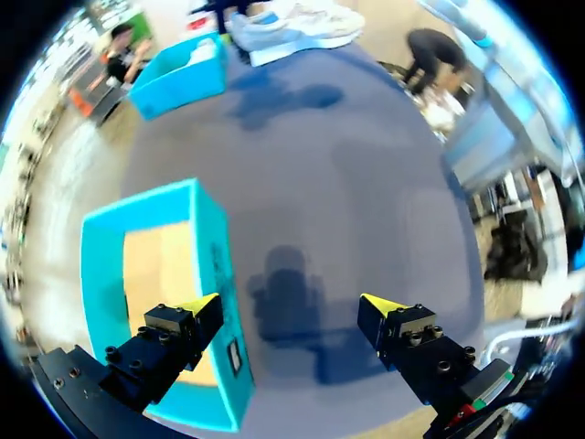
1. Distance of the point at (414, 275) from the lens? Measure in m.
0.339
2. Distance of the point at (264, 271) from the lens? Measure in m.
0.340
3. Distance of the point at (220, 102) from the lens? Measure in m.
0.462
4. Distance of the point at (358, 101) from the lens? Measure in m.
0.470
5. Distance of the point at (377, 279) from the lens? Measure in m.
0.338
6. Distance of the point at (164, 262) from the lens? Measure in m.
0.335
